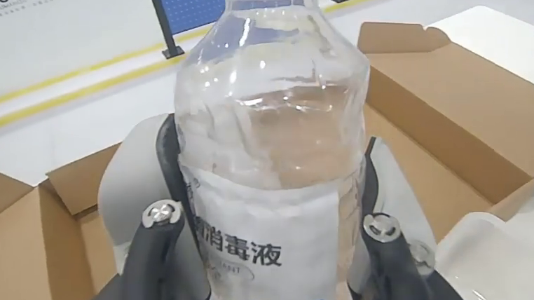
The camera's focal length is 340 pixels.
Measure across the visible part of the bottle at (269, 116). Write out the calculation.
Actual span ≈ 5.8 cm
Edges: (175, 111), (363, 122)
Span in pixels = √((363 − 175)² + (122 − 111)²) = 188 px
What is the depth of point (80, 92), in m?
2.111
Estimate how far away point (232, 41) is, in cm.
9.7
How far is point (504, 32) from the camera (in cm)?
67.8
